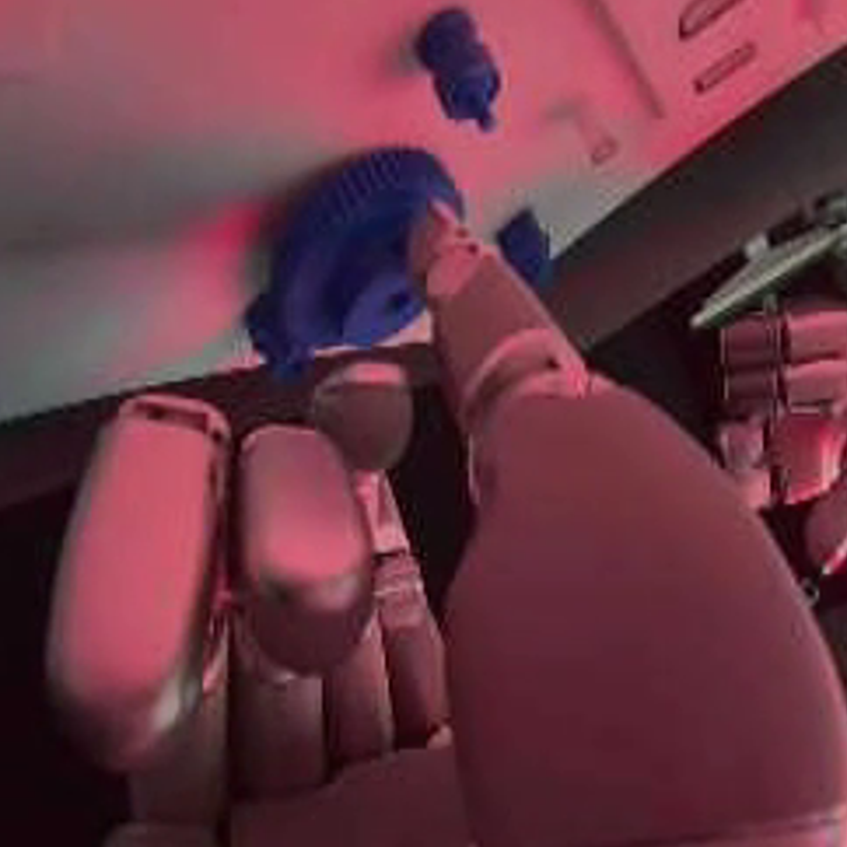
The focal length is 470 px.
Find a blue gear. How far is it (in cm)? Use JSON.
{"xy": [341, 260], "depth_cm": 11.9}
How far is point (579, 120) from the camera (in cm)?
13.1
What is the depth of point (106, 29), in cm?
4.5
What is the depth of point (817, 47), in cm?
13.2
